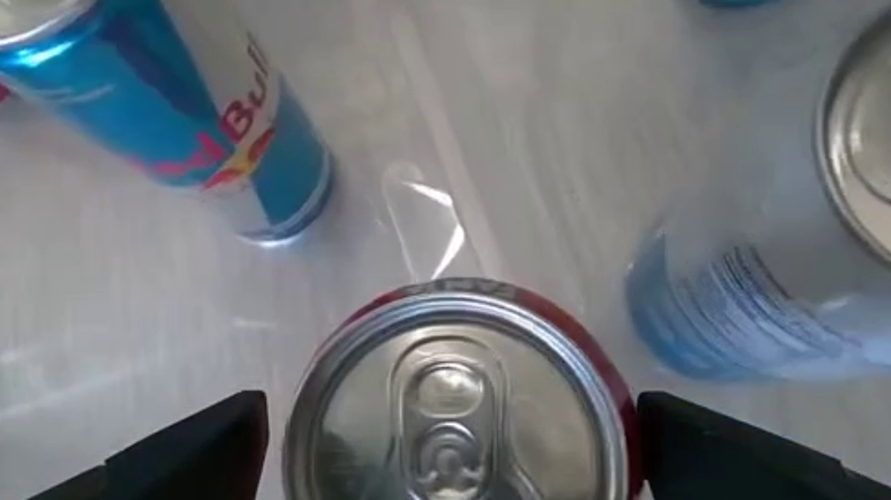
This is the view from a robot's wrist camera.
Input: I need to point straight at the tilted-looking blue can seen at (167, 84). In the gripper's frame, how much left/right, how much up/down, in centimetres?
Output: left by 6.3 cm / up by 5.9 cm
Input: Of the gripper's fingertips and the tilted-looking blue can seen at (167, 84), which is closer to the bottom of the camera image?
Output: the gripper's fingertips
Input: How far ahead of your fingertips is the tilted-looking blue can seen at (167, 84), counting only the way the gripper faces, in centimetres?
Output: about 4.2 cm
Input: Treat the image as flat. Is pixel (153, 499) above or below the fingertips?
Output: below
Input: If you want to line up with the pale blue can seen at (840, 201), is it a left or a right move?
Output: right
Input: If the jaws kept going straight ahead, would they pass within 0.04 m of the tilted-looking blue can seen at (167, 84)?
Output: no
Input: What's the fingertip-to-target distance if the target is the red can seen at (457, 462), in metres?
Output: about 0.018 m
